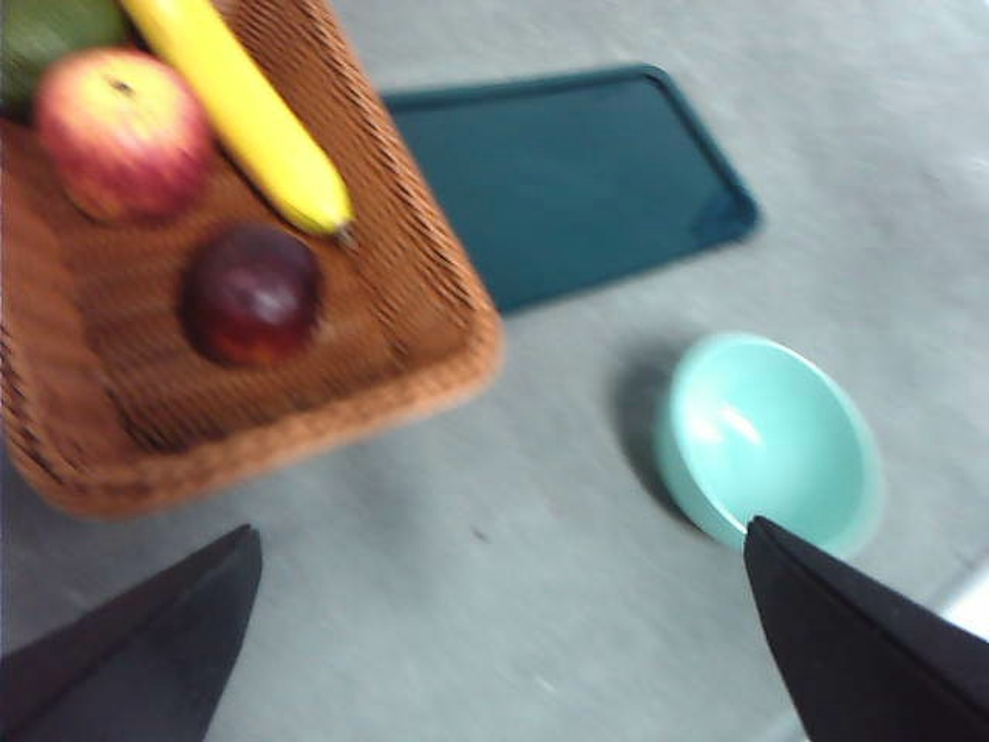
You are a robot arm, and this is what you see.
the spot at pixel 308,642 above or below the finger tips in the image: below
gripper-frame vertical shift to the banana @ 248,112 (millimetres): up 70
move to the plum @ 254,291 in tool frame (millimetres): left 105 / up 1 / forward 178
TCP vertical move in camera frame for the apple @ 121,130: up
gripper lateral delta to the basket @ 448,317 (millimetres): left 29
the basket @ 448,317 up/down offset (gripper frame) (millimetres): down 23
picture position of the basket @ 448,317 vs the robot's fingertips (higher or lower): higher
